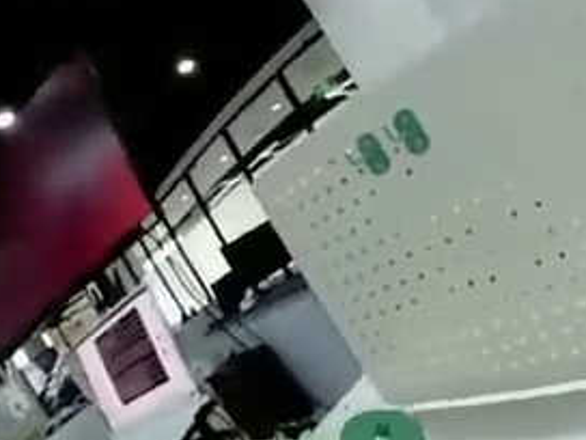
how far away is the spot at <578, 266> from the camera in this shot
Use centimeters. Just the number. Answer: 34.7
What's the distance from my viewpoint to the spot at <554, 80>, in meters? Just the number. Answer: 0.308
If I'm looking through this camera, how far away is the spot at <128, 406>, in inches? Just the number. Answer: 34.5
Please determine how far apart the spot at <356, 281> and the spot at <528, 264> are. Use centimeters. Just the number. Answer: 21.3
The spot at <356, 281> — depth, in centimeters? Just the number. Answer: 53.6
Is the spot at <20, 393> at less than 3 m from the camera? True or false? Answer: False.
